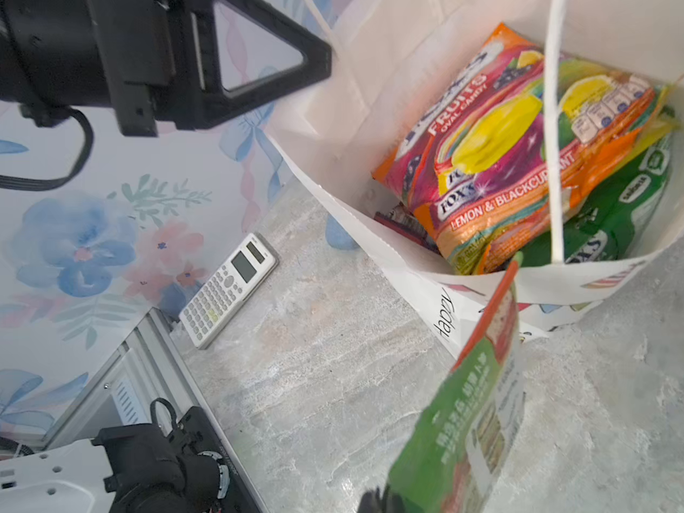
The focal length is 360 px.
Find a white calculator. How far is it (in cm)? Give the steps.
Position in the image: (225, 290)
Edge pixels: (189, 334), (265, 244)
Size in the image = √((265 − 189)² + (334 − 244)²) = 118 px
Physical size ≈ 16.8 cm
Depth = focal length × physical size ÷ size in the image = 360 × 16.8 ÷ 118 = 51.3 cm
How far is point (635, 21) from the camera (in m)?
0.194
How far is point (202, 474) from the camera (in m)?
0.414
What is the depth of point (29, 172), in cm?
42.5
